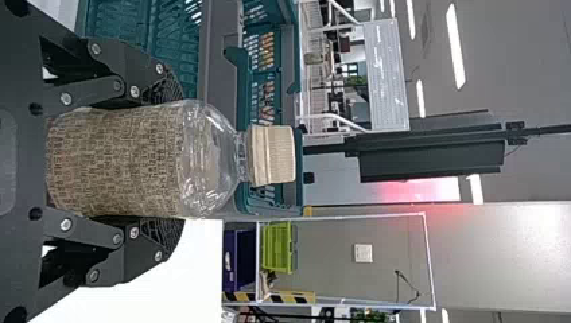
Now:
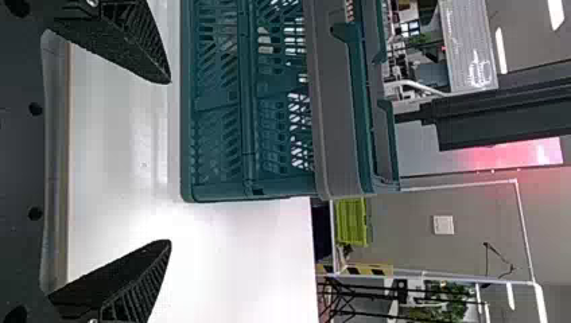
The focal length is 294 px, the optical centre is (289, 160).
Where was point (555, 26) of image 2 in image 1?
[459, 86]
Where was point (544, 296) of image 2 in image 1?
[449, 320]
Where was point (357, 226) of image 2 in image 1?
[282, 253]
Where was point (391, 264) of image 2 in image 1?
[314, 292]
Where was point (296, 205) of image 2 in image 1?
[206, 227]
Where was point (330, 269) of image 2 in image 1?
[252, 297]
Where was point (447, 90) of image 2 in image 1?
[369, 127]
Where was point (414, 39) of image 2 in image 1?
[352, 80]
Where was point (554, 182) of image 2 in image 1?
[453, 216]
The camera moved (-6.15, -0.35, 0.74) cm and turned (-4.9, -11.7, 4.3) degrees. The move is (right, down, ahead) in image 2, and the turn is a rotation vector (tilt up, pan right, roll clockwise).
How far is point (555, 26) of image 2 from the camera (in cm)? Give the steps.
In image 1: (459, 86)
Lens distortion: small
With the camera's turn undone = (459, 86) rotated by (4.9, 11.7, -4.3) degrees = (550, 26)
Disparity in x = 550 - 555 = -5 px, too small to triangulate
Estimated depth ≈ 355.6 cm
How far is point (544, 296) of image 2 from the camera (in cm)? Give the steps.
In image 1: (449, 320)
Lens distortion: small
With the camera's turn undone = (449, 320) rotated by (4.9, 11.7, -4.3) degrees = (541, 294)
Disparity in x = 541 - 544 = -3 px, too small to triangulate
Estimated depth ≈ 376.0 cm
